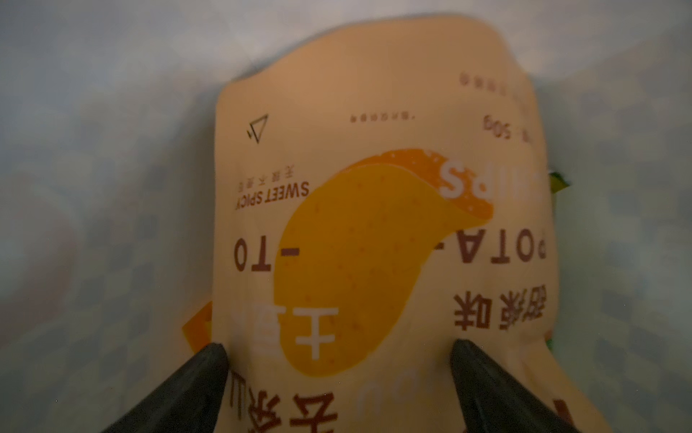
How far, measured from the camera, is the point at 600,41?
0.315 ft

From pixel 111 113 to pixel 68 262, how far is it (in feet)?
0.18

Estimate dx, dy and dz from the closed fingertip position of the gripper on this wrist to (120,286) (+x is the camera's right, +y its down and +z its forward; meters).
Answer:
(-0.098, -0.020, 0.015)

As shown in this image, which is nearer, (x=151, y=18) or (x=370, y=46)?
(x=151, y=18)

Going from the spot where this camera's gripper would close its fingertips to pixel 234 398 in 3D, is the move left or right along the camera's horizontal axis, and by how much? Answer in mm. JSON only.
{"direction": "left", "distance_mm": 39}

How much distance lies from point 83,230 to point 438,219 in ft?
0.44

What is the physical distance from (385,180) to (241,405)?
9.4 centimetres

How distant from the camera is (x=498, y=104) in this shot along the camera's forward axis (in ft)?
0.32

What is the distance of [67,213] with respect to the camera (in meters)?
0.08

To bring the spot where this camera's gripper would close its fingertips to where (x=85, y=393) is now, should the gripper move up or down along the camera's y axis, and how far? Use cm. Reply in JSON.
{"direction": "down", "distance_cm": 1.9}

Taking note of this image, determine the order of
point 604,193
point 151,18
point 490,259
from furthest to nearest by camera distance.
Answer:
point 604,193 → point 490,259 → point 151,18

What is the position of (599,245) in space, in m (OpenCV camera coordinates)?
(0.128, 0.014, 0.119)

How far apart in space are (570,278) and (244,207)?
0.568 ft

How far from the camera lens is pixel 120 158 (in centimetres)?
9.4

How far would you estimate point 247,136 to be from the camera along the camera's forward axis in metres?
0.10

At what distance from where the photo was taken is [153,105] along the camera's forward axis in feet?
0.30

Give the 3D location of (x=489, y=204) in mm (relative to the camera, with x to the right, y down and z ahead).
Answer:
(58, -4, 93)

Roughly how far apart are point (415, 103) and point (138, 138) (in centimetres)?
10.9

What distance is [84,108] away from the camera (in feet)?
0.25

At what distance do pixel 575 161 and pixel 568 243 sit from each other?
42 millimetres

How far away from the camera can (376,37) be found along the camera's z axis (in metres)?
0.09

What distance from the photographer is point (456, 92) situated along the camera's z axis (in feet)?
0.30

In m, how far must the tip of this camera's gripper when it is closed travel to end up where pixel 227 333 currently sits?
0.04

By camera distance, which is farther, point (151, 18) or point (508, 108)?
point (508, 108)

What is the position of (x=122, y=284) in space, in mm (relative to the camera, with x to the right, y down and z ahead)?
(-98, 29, 110)

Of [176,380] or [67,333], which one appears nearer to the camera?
[176,380]

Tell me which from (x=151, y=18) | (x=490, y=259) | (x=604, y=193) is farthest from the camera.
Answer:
(x=604, y=193)
